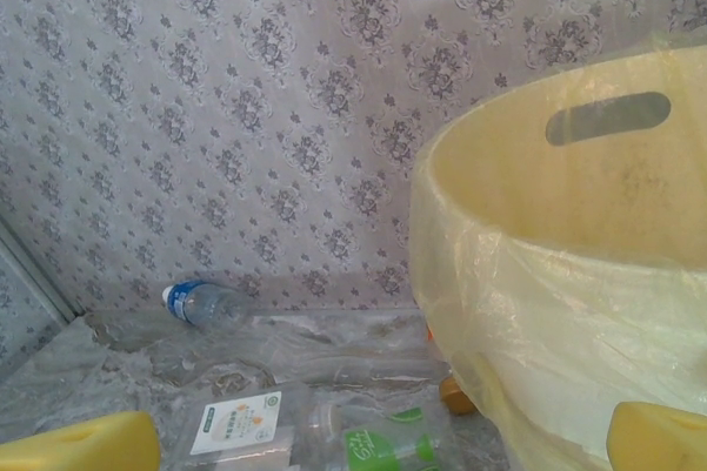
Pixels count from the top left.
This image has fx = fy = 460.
Between the slot handle cut-out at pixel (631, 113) and the image centre, which has the smaller pixel x-coordinate, the object or the centre? Answer: the centre
To approach the slot handle cut-out from its side facing away from the gripper, should you come in from the right or left, in the camera's view? Answer: right
